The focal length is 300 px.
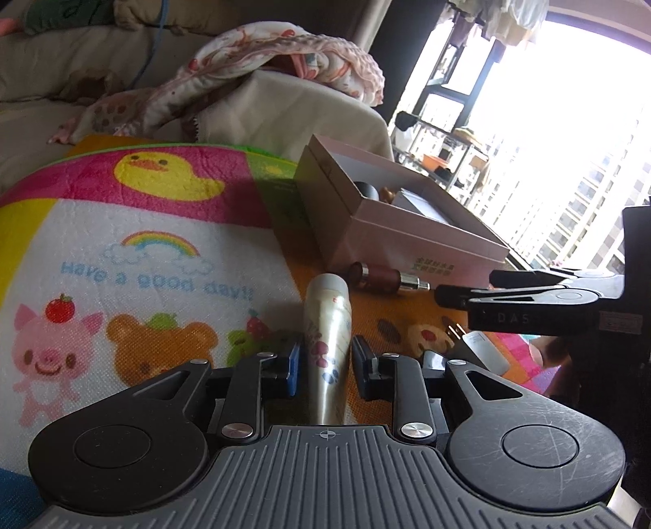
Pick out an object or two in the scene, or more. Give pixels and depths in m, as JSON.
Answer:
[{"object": "cream tube", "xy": [328, 326], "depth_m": 0.137}, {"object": "colourful mat", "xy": [143, 252], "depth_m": 0.172}, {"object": "white charger", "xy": [480, 352], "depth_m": 0.195}, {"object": "box", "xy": [407, 240], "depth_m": 0.241}]

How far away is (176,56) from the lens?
712 millimetres

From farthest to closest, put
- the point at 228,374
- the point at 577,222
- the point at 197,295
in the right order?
the point at 577,222 > the point at 197,295 > the point at 228,374

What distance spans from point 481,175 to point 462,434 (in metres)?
2.40

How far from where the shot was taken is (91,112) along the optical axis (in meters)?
0.43

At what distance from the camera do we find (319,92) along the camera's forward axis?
16.80 inches

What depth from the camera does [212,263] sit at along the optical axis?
0.650 feet

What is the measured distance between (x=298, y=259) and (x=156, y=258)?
0.11m

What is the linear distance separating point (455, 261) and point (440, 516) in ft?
0.86

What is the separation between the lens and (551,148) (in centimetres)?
179.3

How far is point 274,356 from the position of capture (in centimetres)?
10.4

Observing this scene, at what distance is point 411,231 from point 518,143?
2.58m

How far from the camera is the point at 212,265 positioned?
19.5 cm

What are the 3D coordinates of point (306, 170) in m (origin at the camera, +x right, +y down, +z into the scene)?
(-0.023, -0.113, 0.340)

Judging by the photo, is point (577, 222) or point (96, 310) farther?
point (577, 222)

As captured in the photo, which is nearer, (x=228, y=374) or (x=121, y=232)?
(x=228, y=374)

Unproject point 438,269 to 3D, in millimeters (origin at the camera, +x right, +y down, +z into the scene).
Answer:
(104, 1, 271)

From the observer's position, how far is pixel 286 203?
32.0cm
